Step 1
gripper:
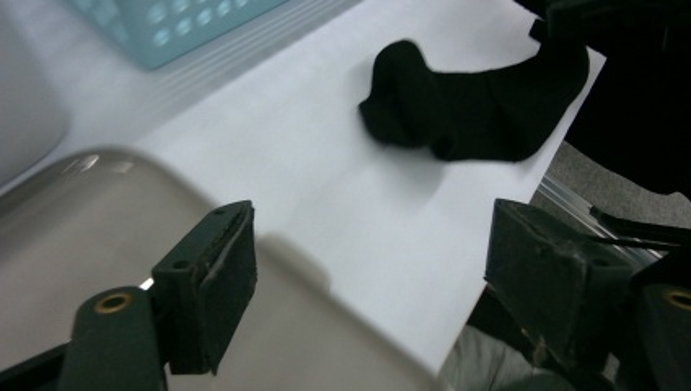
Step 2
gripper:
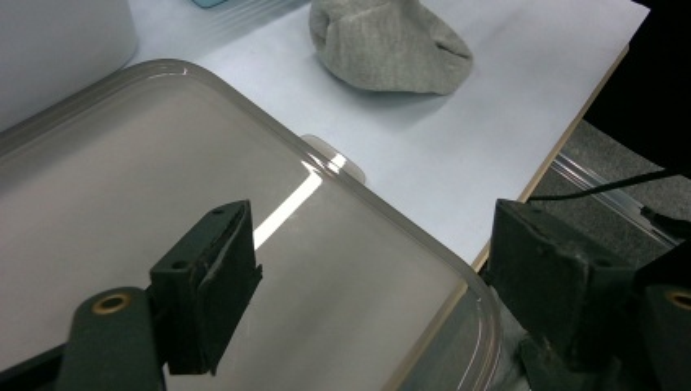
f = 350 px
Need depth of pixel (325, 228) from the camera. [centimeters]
around 17.2cm
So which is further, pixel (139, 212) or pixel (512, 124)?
pixel (512, 124)
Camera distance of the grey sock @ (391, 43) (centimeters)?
around 22.8cm
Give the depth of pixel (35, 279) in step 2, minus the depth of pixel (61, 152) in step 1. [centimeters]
-3.5cm
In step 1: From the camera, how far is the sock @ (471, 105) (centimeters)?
around 26.1cm
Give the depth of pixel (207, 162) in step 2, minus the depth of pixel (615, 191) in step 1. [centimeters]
-104.7cm
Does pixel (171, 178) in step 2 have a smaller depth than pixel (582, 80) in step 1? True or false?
true
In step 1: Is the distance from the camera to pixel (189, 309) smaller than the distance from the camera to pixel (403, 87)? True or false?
true
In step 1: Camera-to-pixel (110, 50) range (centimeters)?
around 20.8cm
